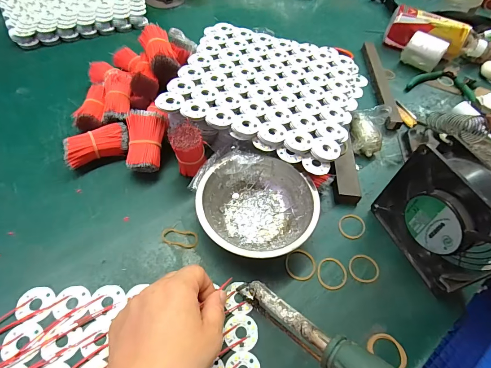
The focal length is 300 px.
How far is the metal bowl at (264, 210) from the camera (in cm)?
33.1
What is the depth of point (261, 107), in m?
0.386
